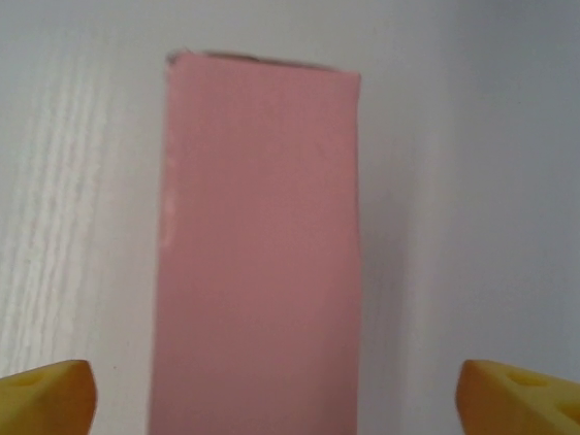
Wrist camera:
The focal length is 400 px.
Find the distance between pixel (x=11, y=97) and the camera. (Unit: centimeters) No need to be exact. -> 17 cm
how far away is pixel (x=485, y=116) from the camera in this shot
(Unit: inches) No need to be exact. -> 8 in
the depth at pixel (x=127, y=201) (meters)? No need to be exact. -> 0.17 m
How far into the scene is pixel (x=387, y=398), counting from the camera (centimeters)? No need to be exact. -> 18 cm
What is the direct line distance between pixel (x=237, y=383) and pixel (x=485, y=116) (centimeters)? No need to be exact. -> 19 cm
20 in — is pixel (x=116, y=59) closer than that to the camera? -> Yes
